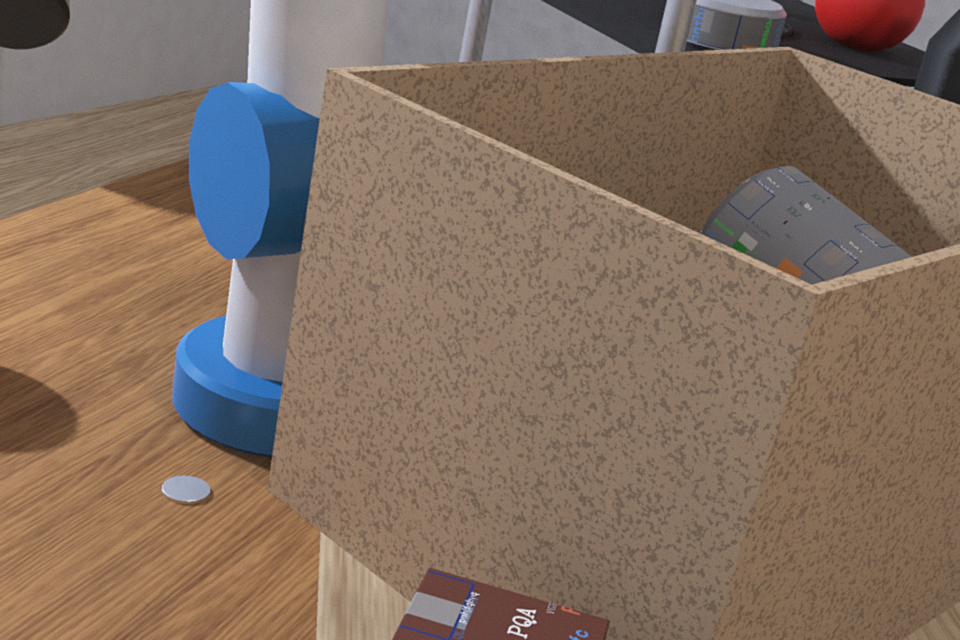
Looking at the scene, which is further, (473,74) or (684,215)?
(684,215)

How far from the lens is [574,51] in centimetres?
422.8

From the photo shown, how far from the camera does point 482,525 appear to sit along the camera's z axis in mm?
593

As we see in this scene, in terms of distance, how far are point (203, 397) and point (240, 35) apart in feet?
12.828

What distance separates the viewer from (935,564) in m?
0.670

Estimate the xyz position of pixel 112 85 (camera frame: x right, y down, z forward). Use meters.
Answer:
(-1.072, -0.684, 4.025)

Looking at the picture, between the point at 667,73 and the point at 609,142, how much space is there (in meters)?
0.055

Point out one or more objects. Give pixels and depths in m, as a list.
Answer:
- coin (186,489): 0.684 m

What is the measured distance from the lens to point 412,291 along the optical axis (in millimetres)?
599

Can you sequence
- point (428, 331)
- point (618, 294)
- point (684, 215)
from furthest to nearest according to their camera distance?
point (684, 215)
point (428, 331)
point (618, 294)

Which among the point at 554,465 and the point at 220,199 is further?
the point at 220,199

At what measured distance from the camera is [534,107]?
0.717 meters

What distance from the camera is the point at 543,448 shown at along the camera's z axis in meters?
0.560

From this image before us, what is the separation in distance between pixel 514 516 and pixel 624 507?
0.200 feet

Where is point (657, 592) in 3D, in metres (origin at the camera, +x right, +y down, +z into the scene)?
(0.068, 0.105, 0.530)

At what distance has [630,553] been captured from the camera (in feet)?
1.758

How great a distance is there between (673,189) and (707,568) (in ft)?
1.229

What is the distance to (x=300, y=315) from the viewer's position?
0.658 meters
